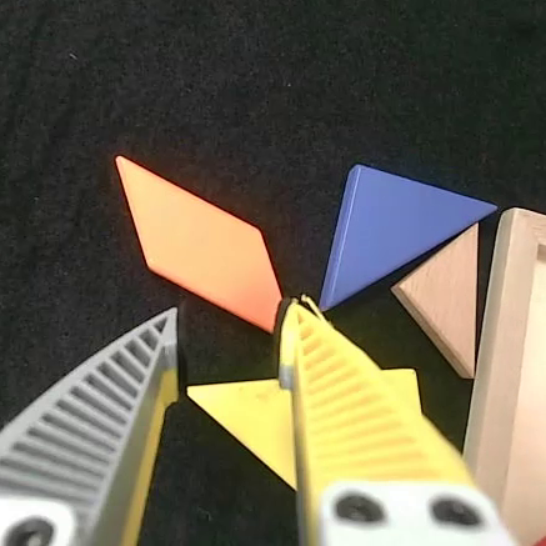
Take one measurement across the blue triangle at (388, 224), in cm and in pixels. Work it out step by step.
True span ~ 3.3 cm
Opposite edges: (354, 166), (409, 260)
Span in pixels = sqrt((409 - 354)**2 + (260 - 166)**2) = 109 px
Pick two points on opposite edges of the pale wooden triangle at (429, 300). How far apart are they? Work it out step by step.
True span ~ 2.3 cm
Opposite edges: (398, 300), (476, 301)
Span in pixels = sqrt((476 - 398)**2 + (301 - 300)**2) = 78 px
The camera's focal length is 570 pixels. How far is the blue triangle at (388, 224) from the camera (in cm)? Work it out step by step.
Distance = focal length * true span / span in pixels = 570 * 3.3 / 109 = 17.3 cm
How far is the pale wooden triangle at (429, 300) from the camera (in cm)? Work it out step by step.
Distance = focal length * true span / span in pixels = 570 * 2.3 / 78 = 16.8 cm
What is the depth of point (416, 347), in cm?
17.5
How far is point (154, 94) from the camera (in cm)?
18.2
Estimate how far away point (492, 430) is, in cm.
16.4
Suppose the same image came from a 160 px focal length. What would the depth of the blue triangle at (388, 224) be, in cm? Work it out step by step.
Distance = focal length * true span / span in pixels = 160 * 3.3 / 109 = 4.8 cm
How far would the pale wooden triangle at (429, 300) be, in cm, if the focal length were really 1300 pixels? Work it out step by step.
Distance = focal length * true span / span in pixels = 1300 * 2.3 / 78 = 38.3 cm
